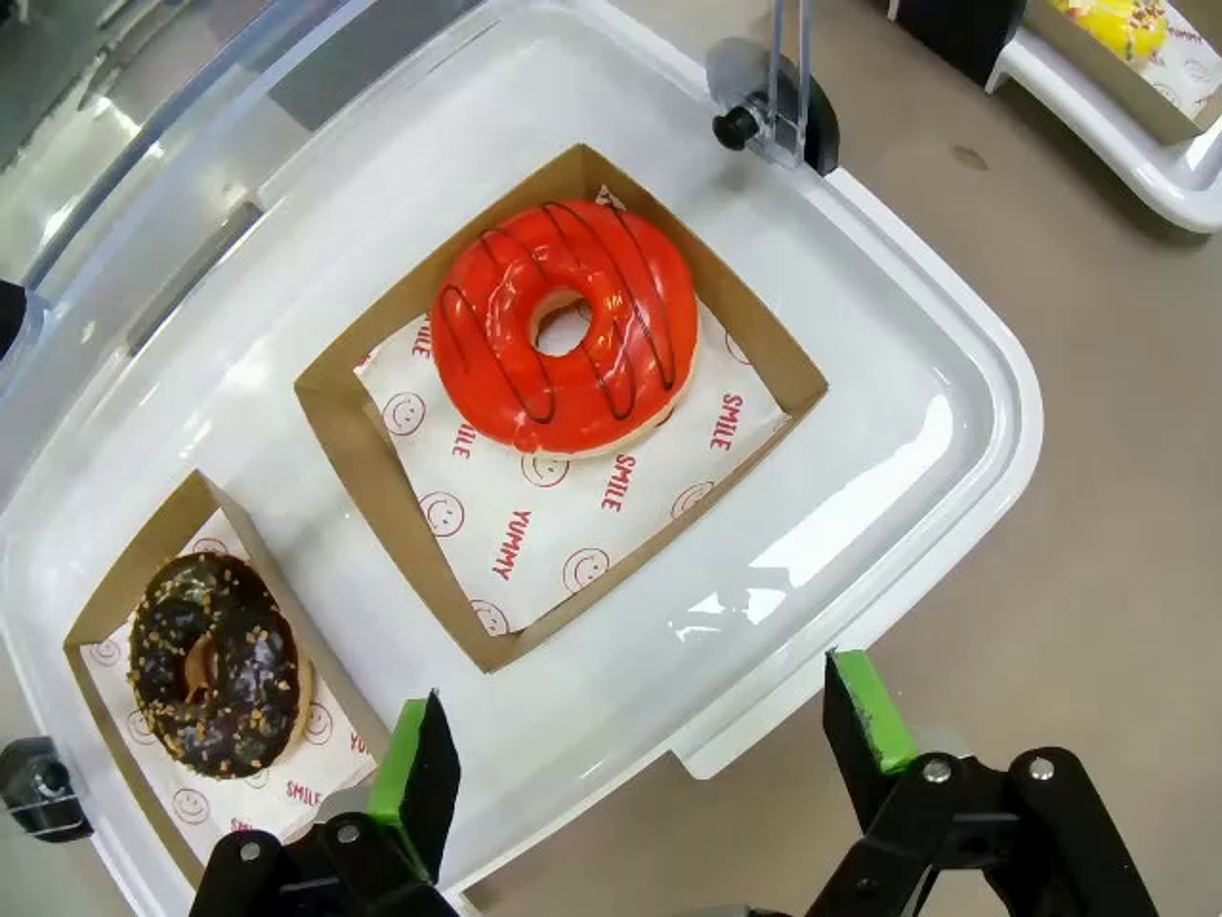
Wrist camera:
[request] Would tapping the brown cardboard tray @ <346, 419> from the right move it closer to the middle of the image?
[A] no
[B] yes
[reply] A
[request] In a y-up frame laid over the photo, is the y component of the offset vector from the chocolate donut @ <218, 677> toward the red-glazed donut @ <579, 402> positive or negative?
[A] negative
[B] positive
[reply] B
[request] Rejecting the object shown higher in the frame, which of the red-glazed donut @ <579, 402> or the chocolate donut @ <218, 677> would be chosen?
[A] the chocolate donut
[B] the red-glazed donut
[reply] A
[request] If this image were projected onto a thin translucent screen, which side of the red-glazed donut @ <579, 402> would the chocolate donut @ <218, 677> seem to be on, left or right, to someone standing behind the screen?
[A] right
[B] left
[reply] A
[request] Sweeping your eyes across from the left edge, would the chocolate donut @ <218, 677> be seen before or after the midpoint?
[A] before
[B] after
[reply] A
